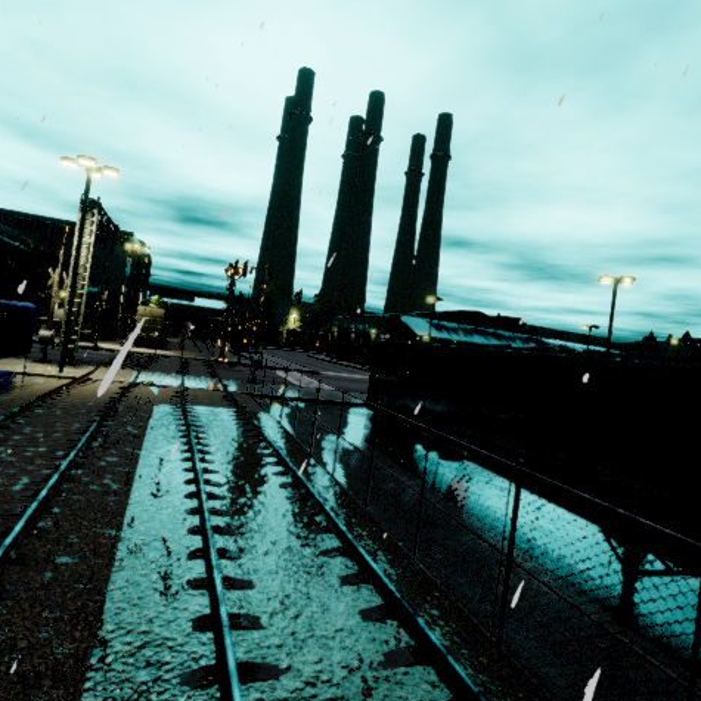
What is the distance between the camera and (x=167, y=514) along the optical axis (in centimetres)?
777

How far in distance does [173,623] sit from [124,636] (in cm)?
47

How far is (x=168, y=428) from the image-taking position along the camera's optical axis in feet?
45.2

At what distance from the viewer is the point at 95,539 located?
262 inches

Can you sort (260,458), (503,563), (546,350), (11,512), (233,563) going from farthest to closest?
(260,458), (546,350), (503,563), (11,512), (233,563)

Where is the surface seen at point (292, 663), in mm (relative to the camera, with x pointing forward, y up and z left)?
(4684, -3034, 567)

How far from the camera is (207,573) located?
597 centimetres

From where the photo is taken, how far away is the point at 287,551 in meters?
7.05

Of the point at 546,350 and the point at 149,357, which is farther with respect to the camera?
the point at 149,357

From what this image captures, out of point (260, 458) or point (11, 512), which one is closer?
point (11, 512)

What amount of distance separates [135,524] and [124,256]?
7281 cm

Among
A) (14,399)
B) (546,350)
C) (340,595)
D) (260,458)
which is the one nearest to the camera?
(340,595)

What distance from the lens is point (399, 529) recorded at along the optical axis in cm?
944

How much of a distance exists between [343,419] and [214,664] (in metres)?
18.2

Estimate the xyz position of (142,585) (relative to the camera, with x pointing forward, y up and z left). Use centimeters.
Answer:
(571, -282, 251)

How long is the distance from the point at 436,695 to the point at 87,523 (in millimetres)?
5392

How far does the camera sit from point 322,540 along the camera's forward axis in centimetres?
758

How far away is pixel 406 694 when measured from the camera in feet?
14.8

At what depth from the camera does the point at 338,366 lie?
67116 mm

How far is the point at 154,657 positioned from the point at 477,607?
181 inches

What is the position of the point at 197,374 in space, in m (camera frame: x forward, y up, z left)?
(30.73, -1.57, 10.10)

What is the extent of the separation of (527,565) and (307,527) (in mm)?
4189

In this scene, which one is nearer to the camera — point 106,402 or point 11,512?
point 11,512
